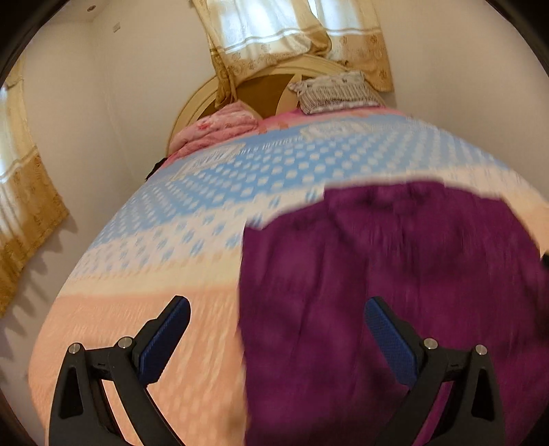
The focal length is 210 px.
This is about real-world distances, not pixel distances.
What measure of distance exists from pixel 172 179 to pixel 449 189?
938mm

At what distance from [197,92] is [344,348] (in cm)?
184.4

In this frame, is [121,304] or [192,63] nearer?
[121,304]

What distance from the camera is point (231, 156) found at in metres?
0.79

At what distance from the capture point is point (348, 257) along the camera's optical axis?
23.5 centimetres

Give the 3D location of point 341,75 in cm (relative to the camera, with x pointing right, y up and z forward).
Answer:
(47.9, 117.2, 117.1)

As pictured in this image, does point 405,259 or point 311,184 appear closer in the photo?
point 405,259

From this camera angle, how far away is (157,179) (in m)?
0.91

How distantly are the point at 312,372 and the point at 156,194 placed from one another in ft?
2.71

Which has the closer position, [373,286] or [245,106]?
[373,286]

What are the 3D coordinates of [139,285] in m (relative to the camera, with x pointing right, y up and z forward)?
(-0.260, -0.095, 0.333)

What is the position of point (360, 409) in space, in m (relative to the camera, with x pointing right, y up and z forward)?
(0.064, -0.132, 0.111)

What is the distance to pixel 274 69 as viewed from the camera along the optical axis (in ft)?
4.01

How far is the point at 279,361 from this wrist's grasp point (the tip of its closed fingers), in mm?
79

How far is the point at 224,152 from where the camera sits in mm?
881

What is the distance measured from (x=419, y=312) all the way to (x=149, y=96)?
2.13 meters

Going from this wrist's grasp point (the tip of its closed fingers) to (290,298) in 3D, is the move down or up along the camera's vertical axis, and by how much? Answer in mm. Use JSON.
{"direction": "down", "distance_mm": 27}

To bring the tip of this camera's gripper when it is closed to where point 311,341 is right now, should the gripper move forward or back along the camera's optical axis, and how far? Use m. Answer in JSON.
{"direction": "forward", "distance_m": 0.036}

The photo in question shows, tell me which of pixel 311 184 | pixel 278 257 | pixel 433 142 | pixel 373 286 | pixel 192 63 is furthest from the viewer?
pixel 192 63

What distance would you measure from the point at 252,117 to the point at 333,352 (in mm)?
1332

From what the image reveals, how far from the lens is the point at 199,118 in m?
1.47

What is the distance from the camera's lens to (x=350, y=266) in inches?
8.82

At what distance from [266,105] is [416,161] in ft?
4.42

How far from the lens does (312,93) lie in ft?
3.92

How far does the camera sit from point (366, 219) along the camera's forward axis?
281mm

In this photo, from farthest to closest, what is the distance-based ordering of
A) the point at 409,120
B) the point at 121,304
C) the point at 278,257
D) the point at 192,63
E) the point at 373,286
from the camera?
the point at 192,63
the point at 409,120
the point at 121,304
the point at 278,257
the point at 373,286

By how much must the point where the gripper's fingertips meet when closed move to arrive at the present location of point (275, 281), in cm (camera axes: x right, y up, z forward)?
(-0.1, -1.4, 9.4)
